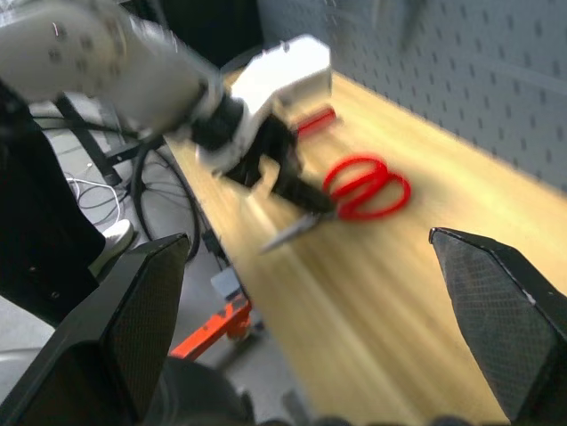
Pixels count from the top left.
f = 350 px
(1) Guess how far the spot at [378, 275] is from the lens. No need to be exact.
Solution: 287 millimeters
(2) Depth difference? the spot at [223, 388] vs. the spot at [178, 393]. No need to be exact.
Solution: 78 millimeters
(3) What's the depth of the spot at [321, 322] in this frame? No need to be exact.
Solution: 267 millimeters
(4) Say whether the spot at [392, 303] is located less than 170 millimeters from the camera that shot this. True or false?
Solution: false
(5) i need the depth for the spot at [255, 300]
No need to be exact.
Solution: 290 millimeters
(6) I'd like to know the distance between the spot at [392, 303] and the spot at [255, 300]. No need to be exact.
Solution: 109 millimeters
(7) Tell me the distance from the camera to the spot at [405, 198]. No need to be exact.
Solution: 338 millimeters
